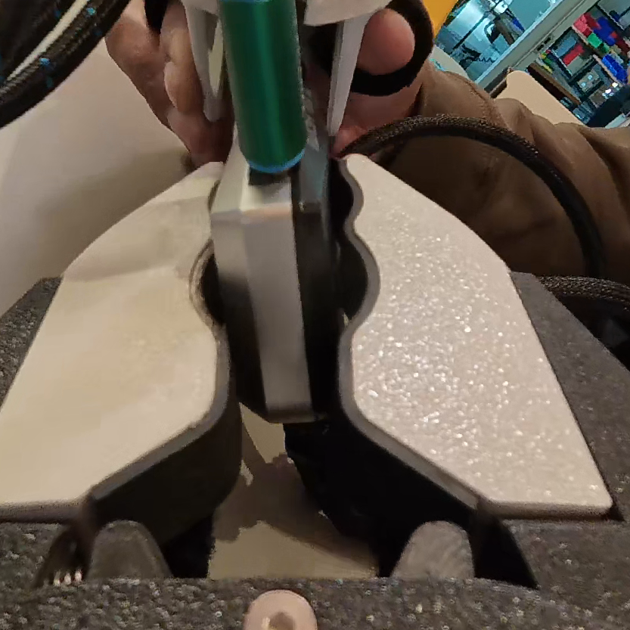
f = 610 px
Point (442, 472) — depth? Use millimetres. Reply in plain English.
Point (442, 472) lies at roughly 71 mm from the camera.
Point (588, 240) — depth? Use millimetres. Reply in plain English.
Point (588, 240) lies at roughly 283 mm from the camera.
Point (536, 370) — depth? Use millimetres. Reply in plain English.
Point (536, 370) lies at roughly 82 mm from the camera.
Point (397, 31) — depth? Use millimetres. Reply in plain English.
Point (397, 31) lies at roughly 171 mm from the camera.
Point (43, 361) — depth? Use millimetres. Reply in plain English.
Point (43, 361) lies at roughly 80 mm from the camera.
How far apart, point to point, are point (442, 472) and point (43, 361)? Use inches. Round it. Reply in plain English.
Measured in 3D, the distance from point (442, 472) to point (43, 361) is 2 in.
